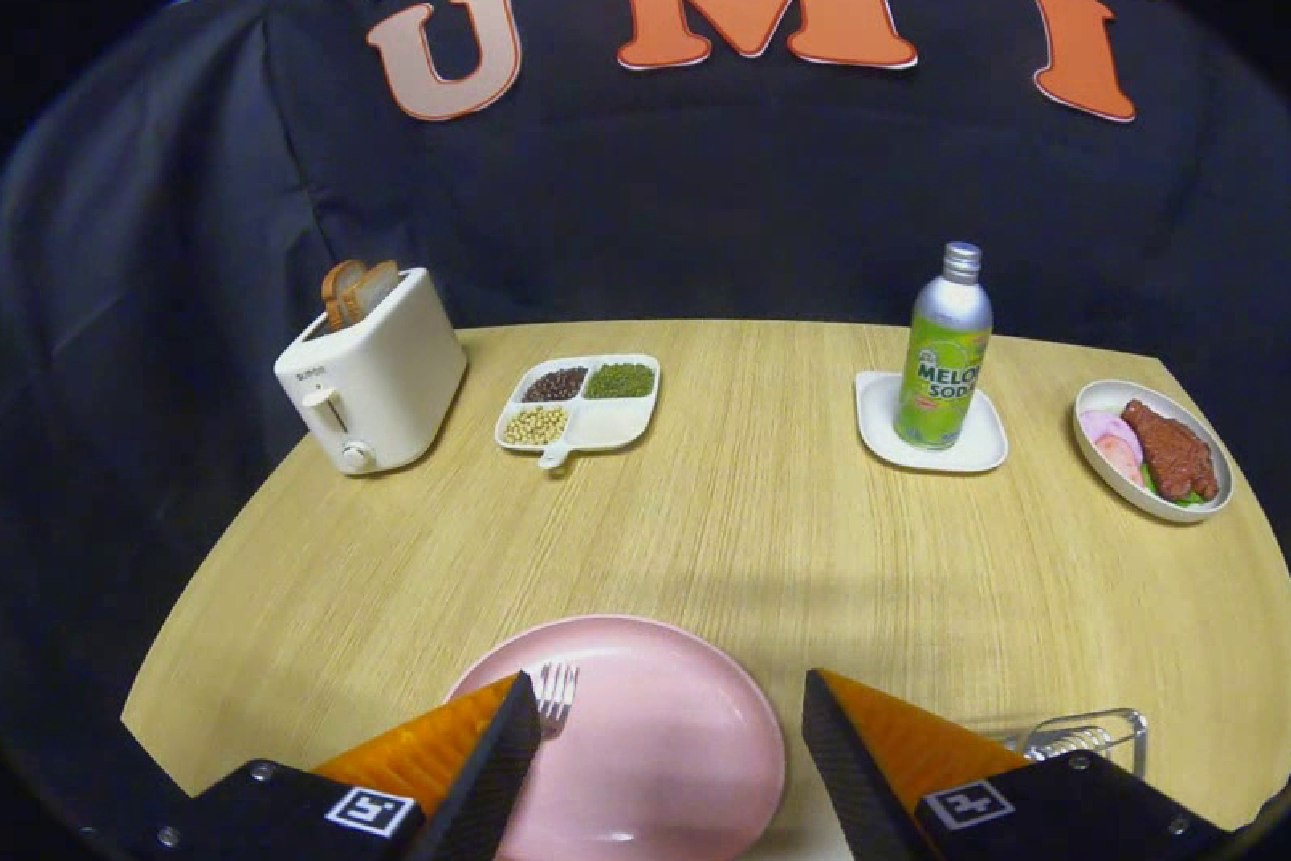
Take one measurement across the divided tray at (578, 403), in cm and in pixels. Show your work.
Actual size ≈ 17.0 cm
Edge pixels: (496, 432), (660, 381)
Size in pixels = √((660 - 496)² + (432 - 381)²) = 172 px
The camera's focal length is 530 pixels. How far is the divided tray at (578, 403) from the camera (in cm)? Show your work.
Depth = focal length · actual size / size in pixels = 530 · 17.0 / 172 = 52.4 cm
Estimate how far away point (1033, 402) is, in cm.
44.6
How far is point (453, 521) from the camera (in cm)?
42.3
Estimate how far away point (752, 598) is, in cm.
33.3
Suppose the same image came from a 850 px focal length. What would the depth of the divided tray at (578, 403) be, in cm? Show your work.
Depth = focal length · actual size / size in pixels = 850 · 17.0 / 172 = 84.0 cm
